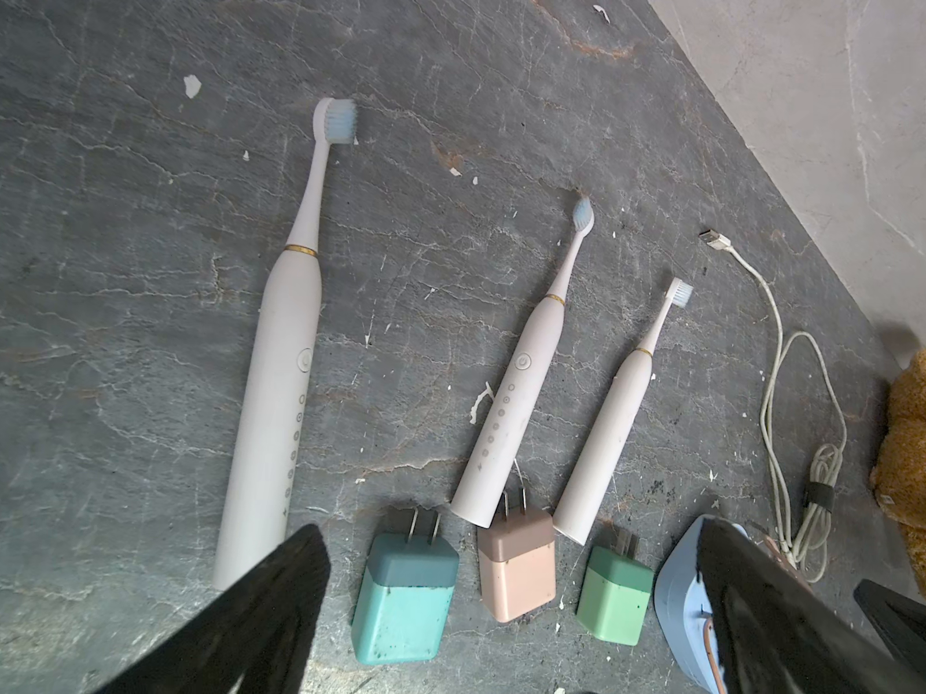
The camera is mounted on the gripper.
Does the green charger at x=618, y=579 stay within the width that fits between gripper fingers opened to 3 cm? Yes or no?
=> no
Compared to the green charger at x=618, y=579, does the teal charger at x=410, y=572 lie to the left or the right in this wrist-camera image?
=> left
